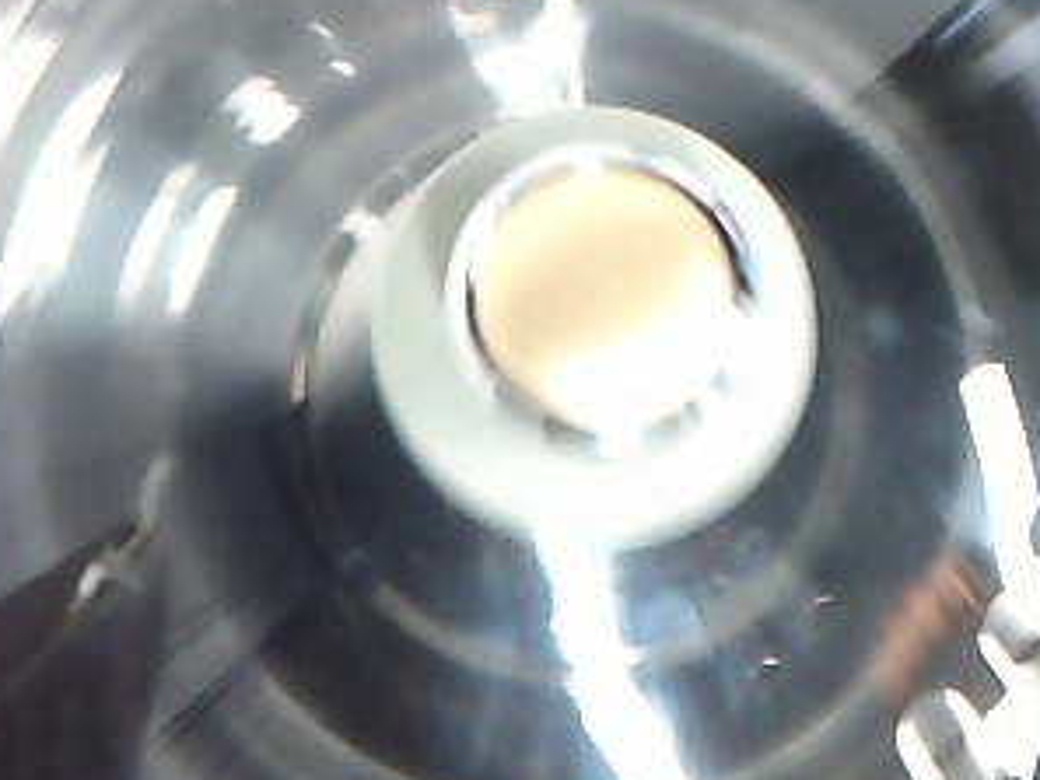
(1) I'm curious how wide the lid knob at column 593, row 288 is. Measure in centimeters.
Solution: 4
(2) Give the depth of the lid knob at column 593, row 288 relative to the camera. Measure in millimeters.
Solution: 234
